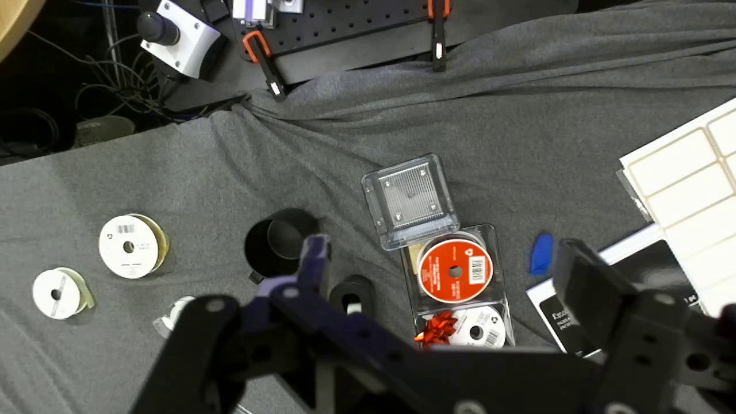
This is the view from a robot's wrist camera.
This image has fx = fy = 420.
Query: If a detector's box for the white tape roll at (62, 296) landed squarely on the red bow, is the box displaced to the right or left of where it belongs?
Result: right
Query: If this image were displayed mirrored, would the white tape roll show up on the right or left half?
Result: right
